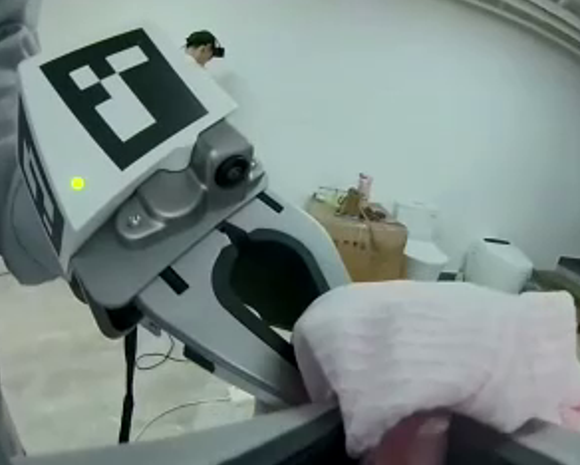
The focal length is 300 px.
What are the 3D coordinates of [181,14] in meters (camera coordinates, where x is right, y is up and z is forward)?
(-0.920, 1.612, 2.122)

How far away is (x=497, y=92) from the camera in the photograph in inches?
79.73

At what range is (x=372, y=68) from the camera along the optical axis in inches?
82.87

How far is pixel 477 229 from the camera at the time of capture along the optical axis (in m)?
2.346

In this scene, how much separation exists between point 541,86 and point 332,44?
191.6 cm

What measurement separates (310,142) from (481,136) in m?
1.442

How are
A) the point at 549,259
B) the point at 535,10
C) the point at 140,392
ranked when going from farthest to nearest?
the point at 549,259
the point at 535,10
the point at 140,392

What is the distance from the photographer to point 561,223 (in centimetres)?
225.7

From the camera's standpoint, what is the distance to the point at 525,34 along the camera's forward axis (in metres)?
1.855

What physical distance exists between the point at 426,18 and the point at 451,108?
30.04 inches

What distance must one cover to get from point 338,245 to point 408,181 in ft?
3.431

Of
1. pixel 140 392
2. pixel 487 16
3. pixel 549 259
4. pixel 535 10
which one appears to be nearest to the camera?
pixel 140 392

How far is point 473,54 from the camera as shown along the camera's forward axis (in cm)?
197.2

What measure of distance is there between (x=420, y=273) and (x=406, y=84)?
1.473m

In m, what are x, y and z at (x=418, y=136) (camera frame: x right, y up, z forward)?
(0.975, 0.793, 2.194)

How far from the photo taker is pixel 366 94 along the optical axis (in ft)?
7.085

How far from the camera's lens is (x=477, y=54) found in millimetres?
1968

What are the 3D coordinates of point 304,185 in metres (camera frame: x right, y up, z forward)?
(0.108, 0.363, 2.380)

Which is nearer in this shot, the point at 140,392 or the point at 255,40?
the point at 140,392

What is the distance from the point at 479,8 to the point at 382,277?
7.823 ft

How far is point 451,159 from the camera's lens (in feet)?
7.264

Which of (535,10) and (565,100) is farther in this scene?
(565,100)

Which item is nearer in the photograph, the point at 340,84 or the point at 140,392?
the point at 140,392
